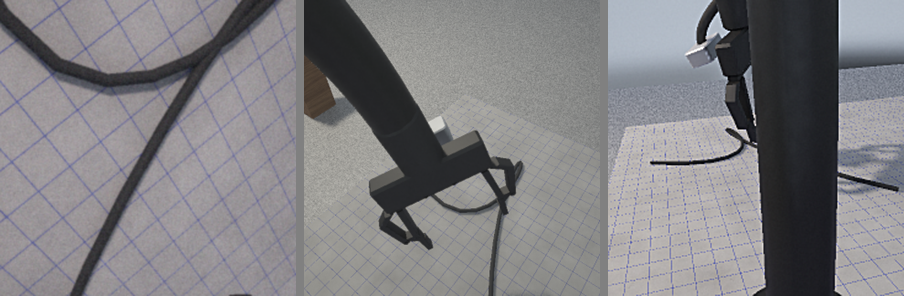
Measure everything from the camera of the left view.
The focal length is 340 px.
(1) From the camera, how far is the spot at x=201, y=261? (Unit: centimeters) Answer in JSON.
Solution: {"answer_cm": 22.4}
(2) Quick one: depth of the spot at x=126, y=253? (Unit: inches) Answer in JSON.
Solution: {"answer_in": 7.8}
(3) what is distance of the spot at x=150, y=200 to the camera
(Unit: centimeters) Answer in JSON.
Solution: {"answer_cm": 19.7}
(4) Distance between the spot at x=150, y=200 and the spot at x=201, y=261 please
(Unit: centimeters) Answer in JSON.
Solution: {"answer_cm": 6.2}
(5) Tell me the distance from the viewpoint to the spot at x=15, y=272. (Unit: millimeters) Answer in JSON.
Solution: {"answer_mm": 171}
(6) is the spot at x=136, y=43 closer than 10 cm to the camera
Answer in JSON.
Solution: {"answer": false}
